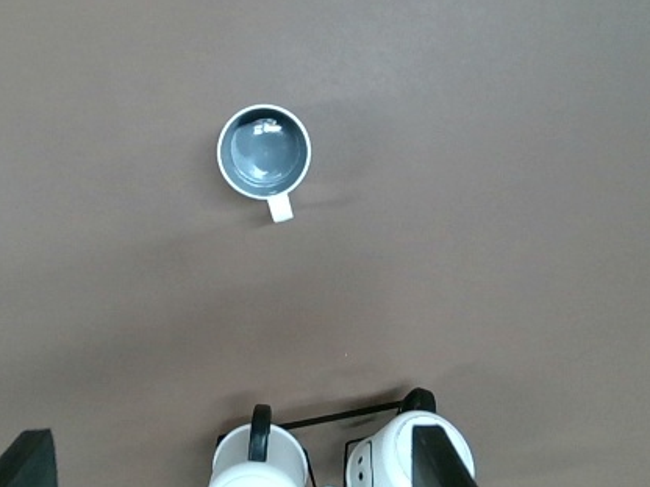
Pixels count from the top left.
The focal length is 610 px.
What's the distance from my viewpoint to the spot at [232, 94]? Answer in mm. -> Approximately 601 millimetres.
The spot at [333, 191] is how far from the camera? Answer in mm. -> Approximately 626 millimetres.
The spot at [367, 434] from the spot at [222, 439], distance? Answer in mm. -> Approximately 159 millimetres.
